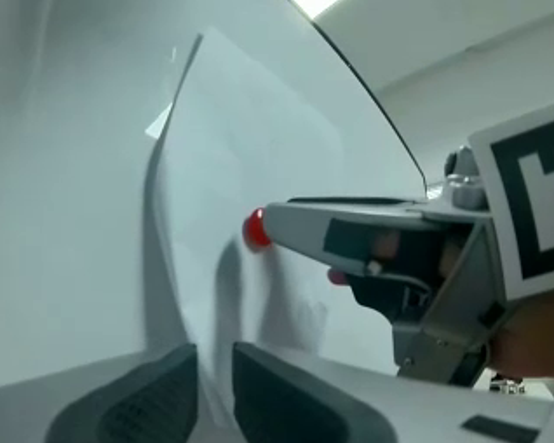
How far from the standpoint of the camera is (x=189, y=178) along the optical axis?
0.525ft

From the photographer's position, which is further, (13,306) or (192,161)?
(192,161)

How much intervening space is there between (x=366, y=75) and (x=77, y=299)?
250.2 cm

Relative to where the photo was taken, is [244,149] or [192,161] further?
[244,149]

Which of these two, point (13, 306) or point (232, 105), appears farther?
point (232, 105)

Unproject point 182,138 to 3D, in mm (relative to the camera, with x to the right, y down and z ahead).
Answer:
(-61, -56, 161)

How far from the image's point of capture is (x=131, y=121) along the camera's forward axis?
137 millimetres

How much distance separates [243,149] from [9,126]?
0.159 meters

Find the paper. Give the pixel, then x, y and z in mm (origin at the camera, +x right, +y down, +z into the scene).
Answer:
[249, 177], at (-21, -35, 204)

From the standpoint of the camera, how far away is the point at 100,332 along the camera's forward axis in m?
0.106

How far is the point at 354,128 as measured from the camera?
41.2cm

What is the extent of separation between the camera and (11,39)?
0.081 m

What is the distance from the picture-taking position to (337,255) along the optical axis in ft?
0.467

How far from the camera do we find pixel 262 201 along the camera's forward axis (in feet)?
0.689

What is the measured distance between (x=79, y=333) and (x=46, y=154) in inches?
3.68

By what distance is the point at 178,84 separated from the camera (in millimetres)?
168

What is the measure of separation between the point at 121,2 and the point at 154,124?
109mm

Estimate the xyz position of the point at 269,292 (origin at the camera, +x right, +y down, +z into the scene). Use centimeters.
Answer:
(-0.5, 5.4, 19.9)
